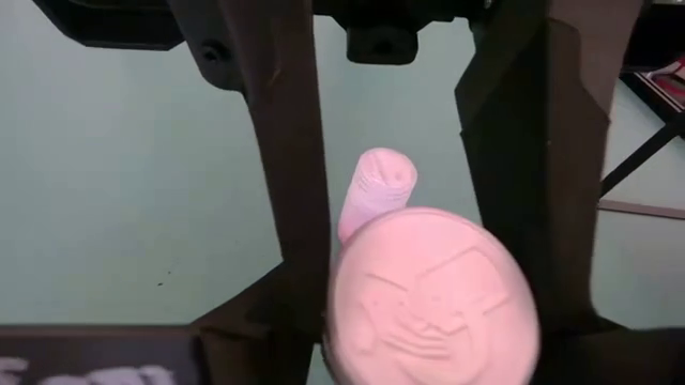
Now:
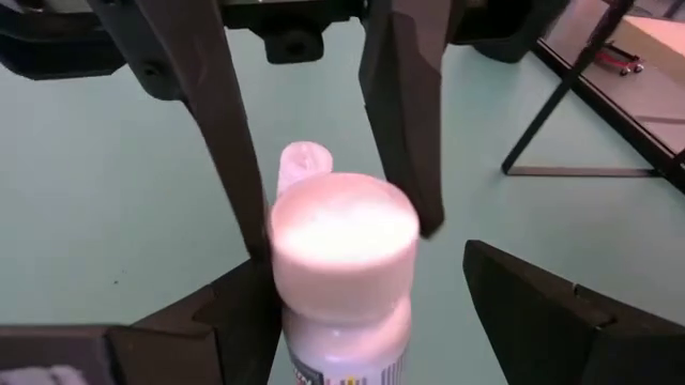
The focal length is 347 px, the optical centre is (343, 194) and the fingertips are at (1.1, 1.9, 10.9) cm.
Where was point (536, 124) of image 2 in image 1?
[638, 159]
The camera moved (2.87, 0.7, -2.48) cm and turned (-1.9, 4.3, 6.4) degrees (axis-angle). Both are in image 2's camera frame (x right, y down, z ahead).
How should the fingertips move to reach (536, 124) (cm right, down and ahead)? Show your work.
Same point in image 1: (638, 159)
Lens distortion: small
Without the rotation = (638, 159) rotated by (1.9, -4.3, -6.4) degrees = (591, 120)
Shift in x = 591 - 536 = 55 px
Pixels from centre = 591 - 343 = 248 px
Depth = (focal length * move right - pixels from centre * move ahead) / shift = (347 * 2.87 - 248 * (-2.48)) / 55 = (995.89 - (-615.04)) / 55 = 1610.93 / 55 = 29.3 cm
Right of the camera ≈ 16.5 cm
Down from the camera ≈ -5.9 cm
From the fingertips = (right, down, depth) - fingertips = (16.5, -5.9, 29.3) - (1.1, 1.9, 10.9) = (15.4, -7.8, 18.4) cm
Between the fingers? no
